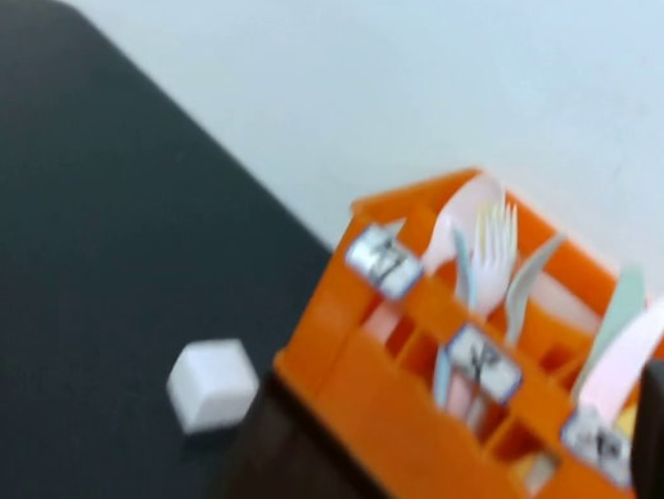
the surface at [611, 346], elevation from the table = 14 cm.
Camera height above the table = 33 cm.
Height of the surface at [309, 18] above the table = 14 cm.
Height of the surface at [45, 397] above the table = 0 cm.
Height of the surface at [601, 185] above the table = 17 cm.
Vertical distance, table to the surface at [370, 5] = 18 cm.
